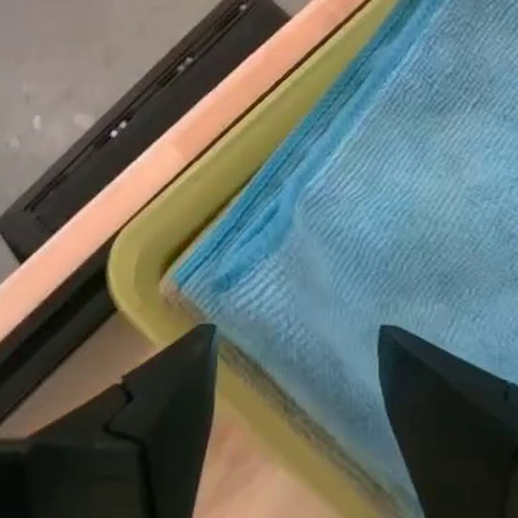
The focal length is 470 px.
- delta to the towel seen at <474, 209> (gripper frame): right: 62 mm, up: 20 mm and forward: 53 mm
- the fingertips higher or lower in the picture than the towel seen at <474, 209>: lower
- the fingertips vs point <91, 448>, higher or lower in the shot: higher
